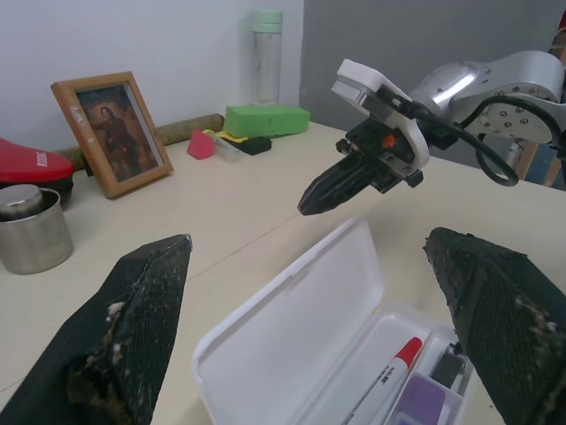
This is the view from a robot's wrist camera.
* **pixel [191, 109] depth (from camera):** 75.1 cm
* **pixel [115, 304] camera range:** 6.4 cm
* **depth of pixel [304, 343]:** 25.9 cm
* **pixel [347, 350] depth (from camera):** 29.5 cm
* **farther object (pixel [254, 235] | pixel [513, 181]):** pixel [254, 235]
